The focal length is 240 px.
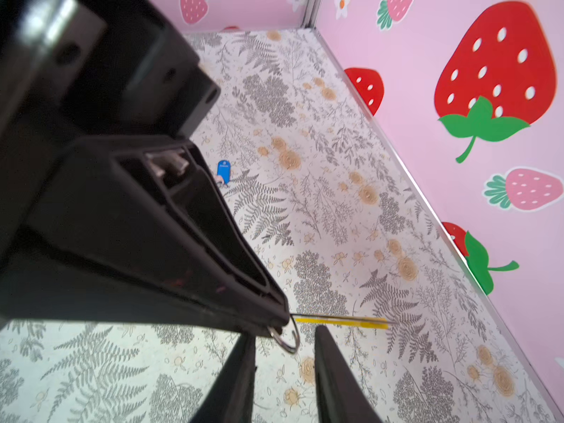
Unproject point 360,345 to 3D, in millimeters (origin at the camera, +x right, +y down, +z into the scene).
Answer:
(121, 192, 366)

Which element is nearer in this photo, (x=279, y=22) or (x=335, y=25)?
(x=335, y=25)

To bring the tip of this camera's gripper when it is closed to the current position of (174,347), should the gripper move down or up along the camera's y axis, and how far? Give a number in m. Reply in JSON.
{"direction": "down", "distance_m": 0.118}

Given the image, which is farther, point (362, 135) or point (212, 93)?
point (362, 135)

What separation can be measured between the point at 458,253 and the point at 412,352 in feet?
0.742

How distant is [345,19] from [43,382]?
32.85 inches

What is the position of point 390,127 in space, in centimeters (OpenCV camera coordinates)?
(26.0, -19.0, 56.3)

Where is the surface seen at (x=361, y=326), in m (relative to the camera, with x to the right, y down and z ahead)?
(0.123, 0.166, 0.369)

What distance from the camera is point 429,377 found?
369mm

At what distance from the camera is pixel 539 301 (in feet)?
1.296

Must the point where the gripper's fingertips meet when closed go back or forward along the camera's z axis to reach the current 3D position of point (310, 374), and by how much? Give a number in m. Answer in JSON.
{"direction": "forward", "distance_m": 0.242}

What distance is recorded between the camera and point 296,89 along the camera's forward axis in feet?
1.823

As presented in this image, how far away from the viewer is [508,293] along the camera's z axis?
17.03 inches

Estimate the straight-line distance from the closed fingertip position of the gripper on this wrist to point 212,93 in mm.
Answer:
98

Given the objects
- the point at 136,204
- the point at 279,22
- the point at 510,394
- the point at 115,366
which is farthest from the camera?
the point at 279,22

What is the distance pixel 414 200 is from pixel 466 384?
1.005 ft

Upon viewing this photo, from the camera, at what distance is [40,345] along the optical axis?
29.1cm

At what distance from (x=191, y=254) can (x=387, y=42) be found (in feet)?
2.053

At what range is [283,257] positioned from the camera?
0.394m

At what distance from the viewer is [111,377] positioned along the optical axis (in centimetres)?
29.3

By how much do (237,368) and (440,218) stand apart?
56.5 cm

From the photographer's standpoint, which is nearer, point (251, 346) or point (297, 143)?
point (251, 346)

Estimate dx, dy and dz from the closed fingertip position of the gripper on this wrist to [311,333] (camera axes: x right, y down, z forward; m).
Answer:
(0.044, 0.122, 0.263)

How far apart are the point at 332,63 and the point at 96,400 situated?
29.57 inches

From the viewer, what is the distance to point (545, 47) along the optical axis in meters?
0.312

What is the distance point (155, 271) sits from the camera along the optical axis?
6.1cm

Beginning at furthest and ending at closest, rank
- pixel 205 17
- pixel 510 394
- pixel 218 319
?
1. pixel 205 17
2. pixel 510 394
3. pixel 218 319
